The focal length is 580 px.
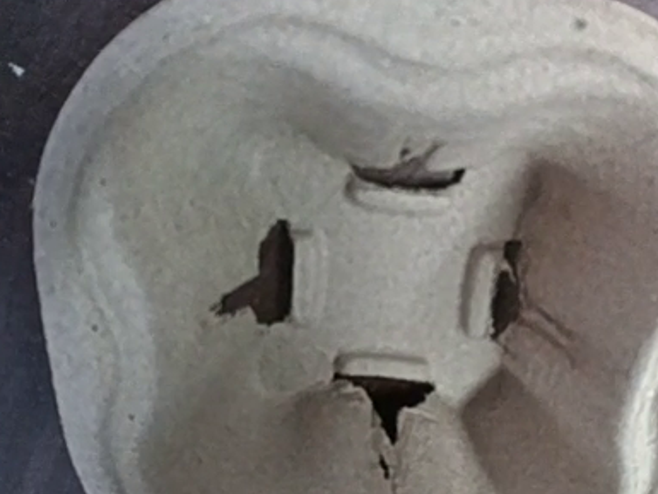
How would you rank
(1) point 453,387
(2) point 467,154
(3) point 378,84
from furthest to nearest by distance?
(1) point 453,387 → (2) point 467,154 → (3) point 378,84

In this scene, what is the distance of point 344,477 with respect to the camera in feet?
0.329

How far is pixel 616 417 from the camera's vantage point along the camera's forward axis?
77 mm

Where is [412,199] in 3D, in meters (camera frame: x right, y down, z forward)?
(0.015, -0.009, 0.105)

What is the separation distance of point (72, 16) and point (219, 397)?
3.24 inches

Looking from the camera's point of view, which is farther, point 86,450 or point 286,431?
point 286,431

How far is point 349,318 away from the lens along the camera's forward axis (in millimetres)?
115

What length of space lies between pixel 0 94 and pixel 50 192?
60mm

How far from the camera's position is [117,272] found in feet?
0.248

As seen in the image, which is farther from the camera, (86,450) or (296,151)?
(296,151)

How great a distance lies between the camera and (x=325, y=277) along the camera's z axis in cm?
11.3

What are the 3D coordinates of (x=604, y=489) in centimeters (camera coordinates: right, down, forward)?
(4.4, 3.8, 7.9)

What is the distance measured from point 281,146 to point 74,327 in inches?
1.82

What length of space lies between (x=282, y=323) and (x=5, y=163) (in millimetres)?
72

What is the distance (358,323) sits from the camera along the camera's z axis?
11.5 centimetres

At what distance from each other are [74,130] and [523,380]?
8.9 centimetres

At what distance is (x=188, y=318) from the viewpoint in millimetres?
91

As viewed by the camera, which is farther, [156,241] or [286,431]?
[286,431]

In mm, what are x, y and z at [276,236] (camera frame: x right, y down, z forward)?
(-10, -2, 110)

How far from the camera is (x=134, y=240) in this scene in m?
0.078

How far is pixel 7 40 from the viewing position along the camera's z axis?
107 millimetres

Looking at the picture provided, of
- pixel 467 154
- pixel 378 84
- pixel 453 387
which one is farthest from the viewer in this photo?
pixel 453 387

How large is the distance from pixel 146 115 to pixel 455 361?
79mm
